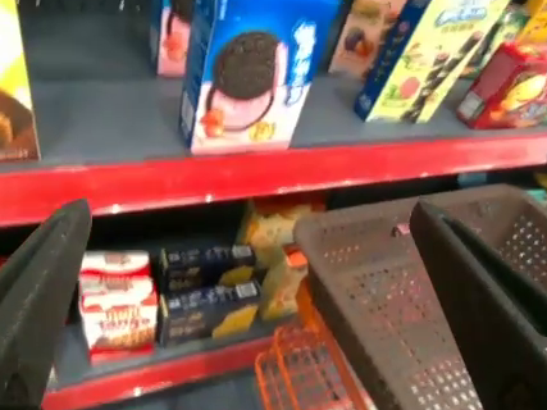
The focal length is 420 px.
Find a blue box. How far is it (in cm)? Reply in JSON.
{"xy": [258, 31], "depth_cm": 30.9}
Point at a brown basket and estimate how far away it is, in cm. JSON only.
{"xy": [402, 308], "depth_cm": 54.3}
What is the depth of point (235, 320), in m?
0.711
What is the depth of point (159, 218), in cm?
82.4
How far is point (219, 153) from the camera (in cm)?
38.3
